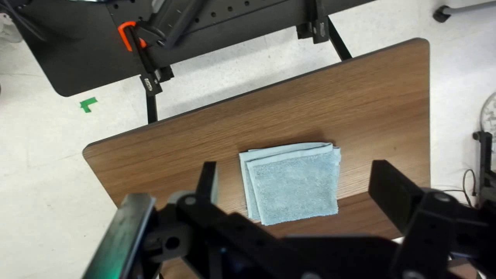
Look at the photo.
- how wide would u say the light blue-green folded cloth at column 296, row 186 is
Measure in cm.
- 18.8 cm
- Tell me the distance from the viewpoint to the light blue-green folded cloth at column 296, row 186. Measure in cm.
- 56.4 cm
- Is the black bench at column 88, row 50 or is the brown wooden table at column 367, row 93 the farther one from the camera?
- The brown wooden table
